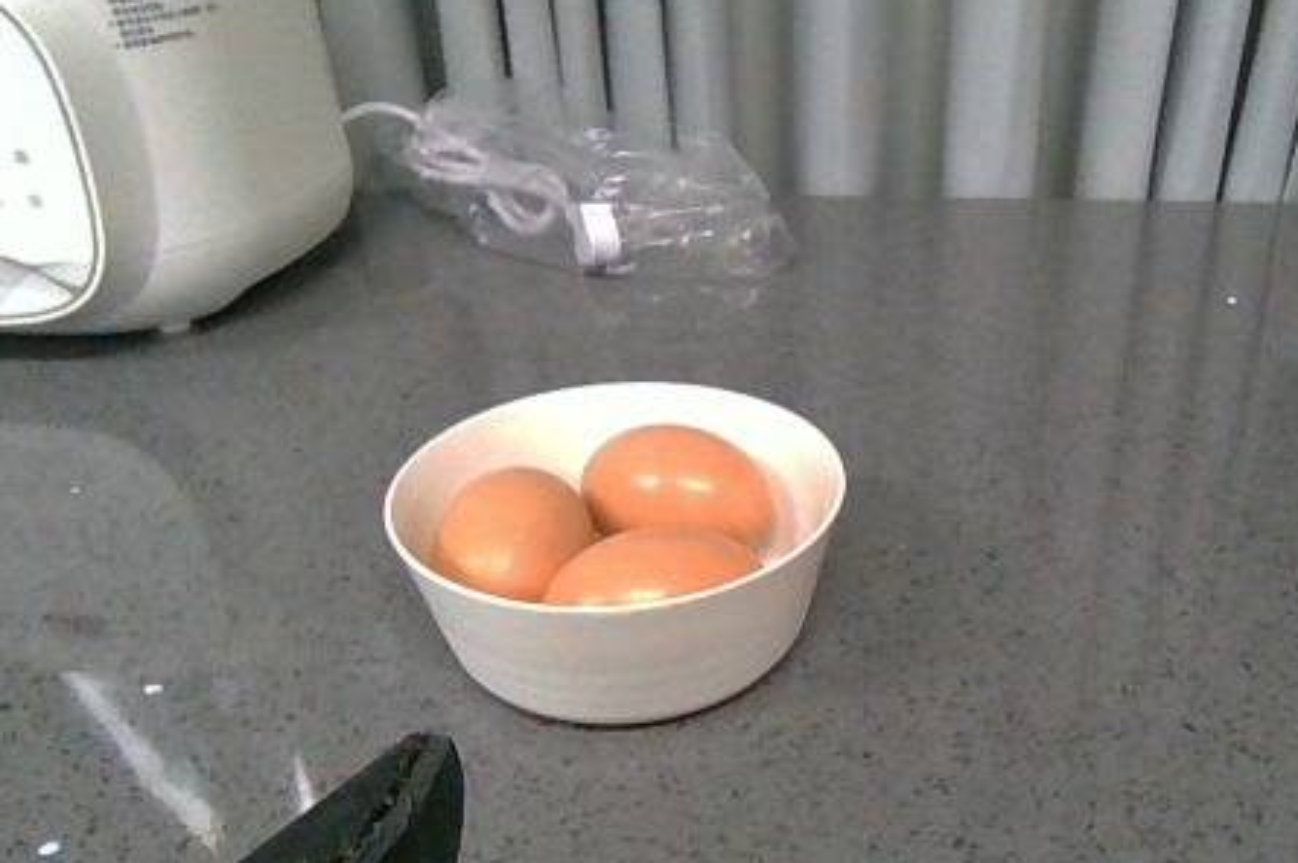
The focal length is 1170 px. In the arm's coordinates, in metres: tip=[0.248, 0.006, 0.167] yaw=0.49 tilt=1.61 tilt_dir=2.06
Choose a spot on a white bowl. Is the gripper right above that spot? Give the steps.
White bowl: at (605, 666)
Going straight down, the gripper lands: below the picture
Offset right in the picture ≈ -0.059 m
Offset up in the picture ≈ 0.144 m
Picture right, in the arm's axes = (cos(yaw), sin(yaw)) = (cos(0.49), sin(0.49)) = (0.882, 0.471)
Picture up, in the arm's axes = (-sin(yaw), cos(yaw)) = (-0.471, 0.882)
Move = offset right * picture right + offset up * picture up = -0.059 * (0.882, 0.471) + 0.144 * (-0.471, 0.882) = (-0.120, 0.099) m
Target = tip + move = (0.248, 0.006) + (-0.120, 0.099) = (0.128, 0.105) m
Distance to move = sqrt((-0.120)^2 + 0.099^2) = 0.156 m
Lined up (within 0.02 m)? 0.156 >= 0.02, so no
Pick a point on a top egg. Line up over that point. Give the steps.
Top egg: at (657, 476)
Going straight down, the gripper lands: below the picture
Offset right in the picture ≈ -0.055 m
Offset up in the picture ≈ 0.216 m
Picture right, in the arm's axes = (cos(yaw), sin(yaw)) = (cos(0.49), sin(0.49)) = (0.882, 0.471)
Picture up, in the arm's axes = (-sin(yaw), cos(yaw)) = (-0.471, 0.882)
Move = offset right * picture right + offset up * picture up = -0.055 * (0.882, 0.471) + 0.216 * (-0.471, 0.882) = (-0.150, 0.165) m
Target = tip + move = (0.248, 0.006) + (-0.150, 0.165) = (0.098, 0.171) m
Distance to move = sqrt((-0.150)^2 + 0.165^2) = 0.223 m
Lined up before the move (within 0.02 m)? 0.223 >= 0.02, so no
